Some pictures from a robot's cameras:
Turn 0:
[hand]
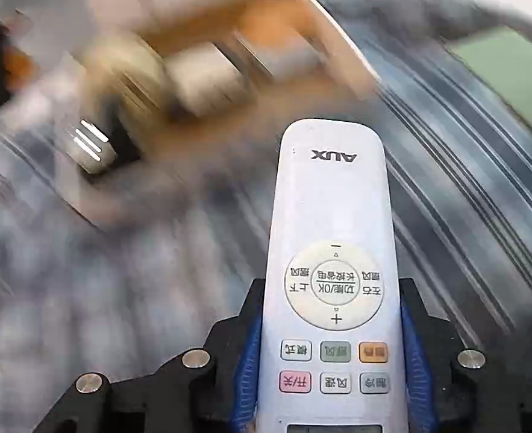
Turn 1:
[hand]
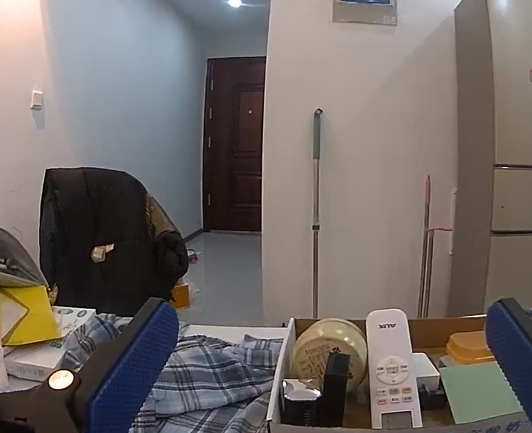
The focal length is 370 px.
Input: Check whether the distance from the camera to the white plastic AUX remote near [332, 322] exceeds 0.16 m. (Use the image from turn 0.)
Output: No
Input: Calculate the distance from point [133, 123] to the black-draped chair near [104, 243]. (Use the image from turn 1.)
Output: Straight line: 1.736 m.
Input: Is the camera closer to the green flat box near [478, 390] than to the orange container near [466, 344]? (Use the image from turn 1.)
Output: Yes
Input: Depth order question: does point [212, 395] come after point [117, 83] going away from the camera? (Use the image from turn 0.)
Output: No
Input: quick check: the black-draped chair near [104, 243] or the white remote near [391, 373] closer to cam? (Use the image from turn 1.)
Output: It's the white remote.
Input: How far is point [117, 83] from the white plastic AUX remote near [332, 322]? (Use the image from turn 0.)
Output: The distance is about 0.248 m.
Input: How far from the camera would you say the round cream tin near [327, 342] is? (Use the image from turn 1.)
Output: 0.311 m or so.
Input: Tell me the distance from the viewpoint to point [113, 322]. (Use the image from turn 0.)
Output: Somewhere near 0.232 m.
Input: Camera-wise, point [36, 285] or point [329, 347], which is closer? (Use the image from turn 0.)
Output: Point [329, 347].
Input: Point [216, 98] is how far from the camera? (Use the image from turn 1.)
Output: It's 4.399 m away.
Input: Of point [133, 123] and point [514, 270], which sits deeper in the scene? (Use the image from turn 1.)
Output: Farther: point [133, 123]
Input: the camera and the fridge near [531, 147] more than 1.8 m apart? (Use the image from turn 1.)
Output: No
